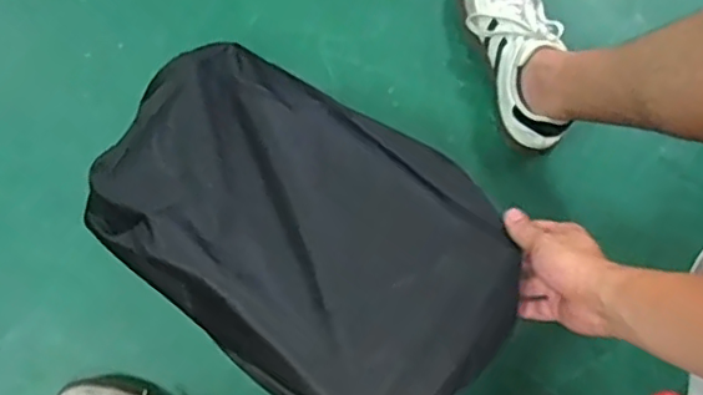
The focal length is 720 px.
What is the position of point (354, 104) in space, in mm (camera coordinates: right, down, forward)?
(4, -124, 949)

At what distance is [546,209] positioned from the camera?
0.899 m

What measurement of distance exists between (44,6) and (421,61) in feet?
1.697

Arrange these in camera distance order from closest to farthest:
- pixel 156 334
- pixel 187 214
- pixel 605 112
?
pixel 187 214
pixel 605 112
pixel 156 334

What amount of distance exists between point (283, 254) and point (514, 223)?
0.212 meters

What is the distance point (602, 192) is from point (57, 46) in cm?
73.6

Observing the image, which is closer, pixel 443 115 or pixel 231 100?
pixel 231 100

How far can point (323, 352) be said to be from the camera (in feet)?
2.111

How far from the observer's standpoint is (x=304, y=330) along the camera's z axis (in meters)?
0.645

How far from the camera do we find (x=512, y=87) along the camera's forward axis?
857 mm

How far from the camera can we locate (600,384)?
2.793 feet

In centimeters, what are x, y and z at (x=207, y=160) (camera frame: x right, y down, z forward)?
(-13.4, -3.5, 66.9)

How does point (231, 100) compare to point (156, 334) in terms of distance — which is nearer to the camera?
point (231, 100)

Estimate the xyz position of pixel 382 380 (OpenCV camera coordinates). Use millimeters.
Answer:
(27, 163, 643)

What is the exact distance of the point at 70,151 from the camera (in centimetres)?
92.3

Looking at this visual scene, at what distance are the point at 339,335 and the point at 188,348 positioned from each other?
302 mm

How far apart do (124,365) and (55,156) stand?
28.1cm

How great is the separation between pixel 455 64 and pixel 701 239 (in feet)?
1.244

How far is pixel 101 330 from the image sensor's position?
34.86 inches

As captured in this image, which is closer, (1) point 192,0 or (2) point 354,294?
(2) point 354,294

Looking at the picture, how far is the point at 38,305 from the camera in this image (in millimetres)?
900

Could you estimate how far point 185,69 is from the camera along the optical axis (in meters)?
0.677

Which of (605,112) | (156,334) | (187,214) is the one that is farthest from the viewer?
(156,334)
